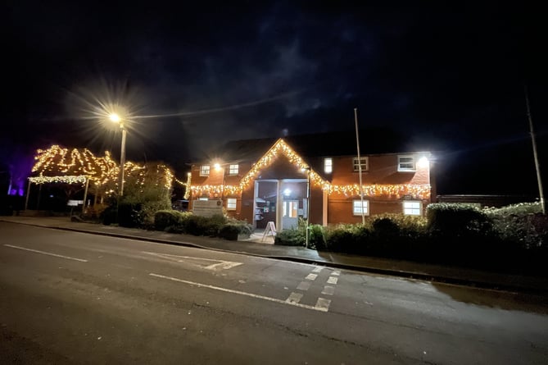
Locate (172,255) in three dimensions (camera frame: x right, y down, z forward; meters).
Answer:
(-3.96, 2.84, 9.38)

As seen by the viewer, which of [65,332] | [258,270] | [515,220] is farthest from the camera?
[515,220]

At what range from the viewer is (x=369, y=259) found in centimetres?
988

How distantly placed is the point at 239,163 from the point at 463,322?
61.2 feet

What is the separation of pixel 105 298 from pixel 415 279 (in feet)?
28.4

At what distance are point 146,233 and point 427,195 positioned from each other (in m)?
18.8

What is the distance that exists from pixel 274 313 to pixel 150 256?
6371mm

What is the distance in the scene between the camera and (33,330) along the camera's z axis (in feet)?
12.0

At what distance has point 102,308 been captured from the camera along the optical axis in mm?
4484

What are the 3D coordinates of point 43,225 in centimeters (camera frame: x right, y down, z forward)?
(-1611, 303, 1680)

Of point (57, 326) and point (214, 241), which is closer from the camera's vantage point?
point (57, 326)

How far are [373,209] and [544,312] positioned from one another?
496 inches

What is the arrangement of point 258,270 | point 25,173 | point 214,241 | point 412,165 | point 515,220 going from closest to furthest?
point 258,270 < point 515,220 < point 214,241 < point 412,165 < point 25,173

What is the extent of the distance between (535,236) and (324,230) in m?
7.70

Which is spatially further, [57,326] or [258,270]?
[258,270]

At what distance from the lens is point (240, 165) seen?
70.2 feet

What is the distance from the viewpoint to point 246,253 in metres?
10.3

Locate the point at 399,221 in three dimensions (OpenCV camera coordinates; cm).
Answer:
(567, 174, 1090)

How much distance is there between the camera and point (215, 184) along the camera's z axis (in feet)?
71.8

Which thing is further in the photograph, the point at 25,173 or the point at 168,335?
the point at 25,173

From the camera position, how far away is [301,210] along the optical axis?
18375 mm

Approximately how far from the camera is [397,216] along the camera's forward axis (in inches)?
444

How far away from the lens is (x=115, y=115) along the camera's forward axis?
51.1ft
